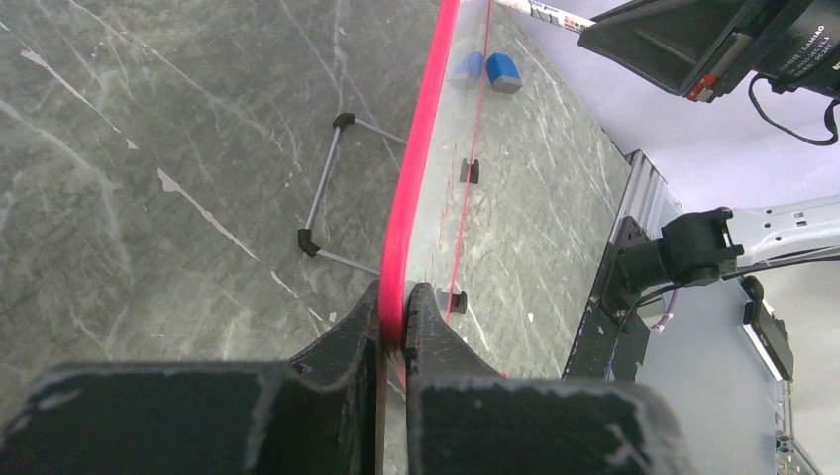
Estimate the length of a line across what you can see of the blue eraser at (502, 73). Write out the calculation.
Physical size ≈ 5.6 cm
Edge pixels: (496, 54), (509, 93)
Apparent size = sqrt((509 - 496)^2 + (93 - 54)^2) = 41 px
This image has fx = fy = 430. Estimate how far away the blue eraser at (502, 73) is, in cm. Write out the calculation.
Depth = focal length * physical size / apparent size = 430 * 5.6 / 41 = 58.7 cm
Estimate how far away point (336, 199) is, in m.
0.390
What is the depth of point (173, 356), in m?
0.282
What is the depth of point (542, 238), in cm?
54.8
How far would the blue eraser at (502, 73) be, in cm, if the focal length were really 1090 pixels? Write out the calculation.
Depth = focal length * physical size / apparent size = 1090 * 5.6 / 41 = 148.9 cm
